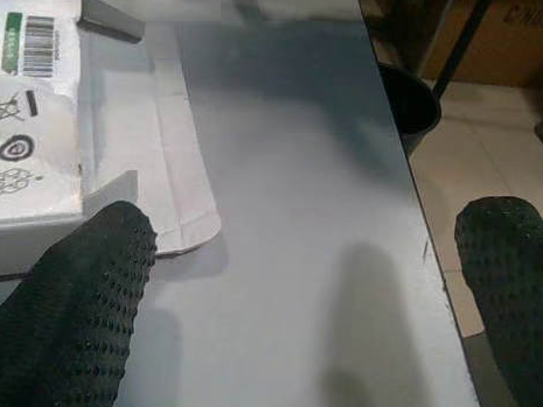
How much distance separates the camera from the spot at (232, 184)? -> roughly 0.140 metres
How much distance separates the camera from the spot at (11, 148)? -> roughly 0.102 metres
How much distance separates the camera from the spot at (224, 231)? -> roughly 0.130 metres
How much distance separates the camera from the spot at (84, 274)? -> roughly 0.068 metres
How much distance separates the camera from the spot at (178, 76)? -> roughly 0.160 metres
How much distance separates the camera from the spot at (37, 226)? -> roughly 0.094 metres
